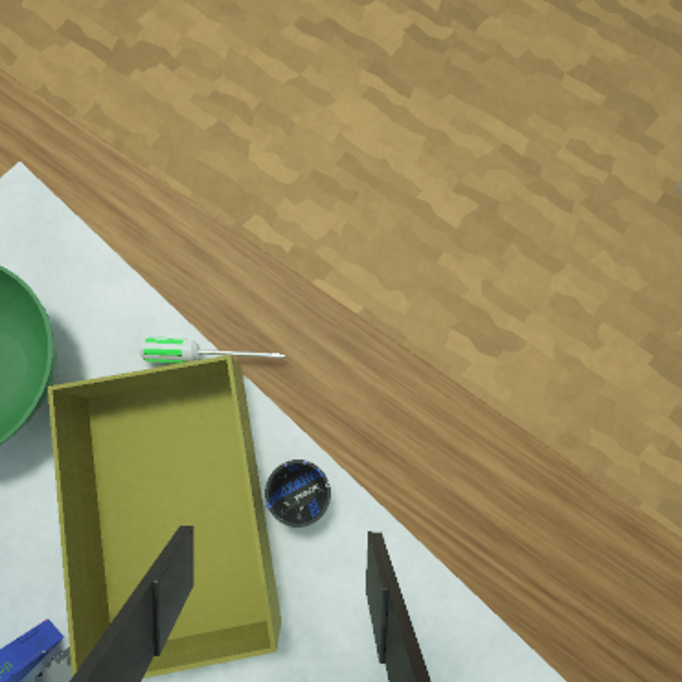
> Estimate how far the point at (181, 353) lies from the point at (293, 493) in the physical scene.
14 centimetres
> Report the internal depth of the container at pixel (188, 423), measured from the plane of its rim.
5 centimetres
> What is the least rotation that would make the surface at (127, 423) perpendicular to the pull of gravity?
0°
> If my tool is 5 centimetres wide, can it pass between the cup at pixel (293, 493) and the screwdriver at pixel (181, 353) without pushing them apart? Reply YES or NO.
YES
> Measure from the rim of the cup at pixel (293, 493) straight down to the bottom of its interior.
3 centimetres
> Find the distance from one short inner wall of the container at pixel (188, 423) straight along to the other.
19 centimetres
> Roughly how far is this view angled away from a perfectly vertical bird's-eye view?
15°
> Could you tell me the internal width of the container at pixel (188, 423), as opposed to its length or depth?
12 centimetres
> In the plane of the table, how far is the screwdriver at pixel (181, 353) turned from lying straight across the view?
2°
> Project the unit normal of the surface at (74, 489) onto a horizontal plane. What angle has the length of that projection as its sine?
90°
